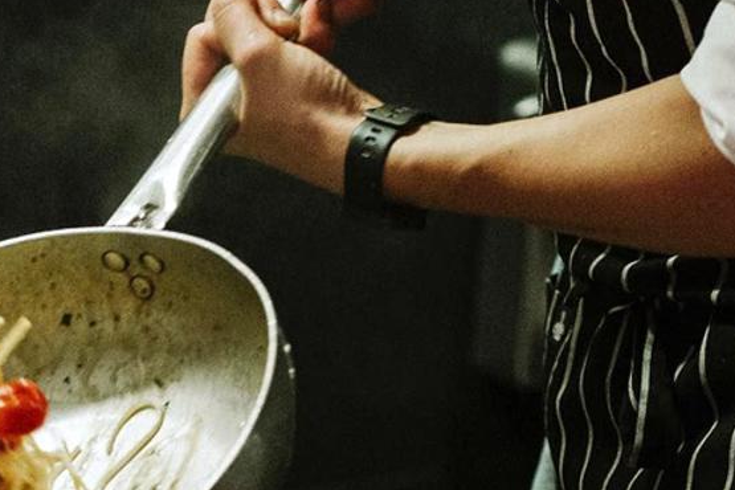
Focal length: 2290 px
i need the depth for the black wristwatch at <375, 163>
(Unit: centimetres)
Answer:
Its depth is about 109.1 cm.
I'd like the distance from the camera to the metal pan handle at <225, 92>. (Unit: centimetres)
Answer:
The depth is 113.8 cm.
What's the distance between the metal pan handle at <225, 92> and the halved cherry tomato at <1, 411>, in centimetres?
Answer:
It's about 21.6 cm.
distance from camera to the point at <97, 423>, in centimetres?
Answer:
Looks like 112.4 cm.
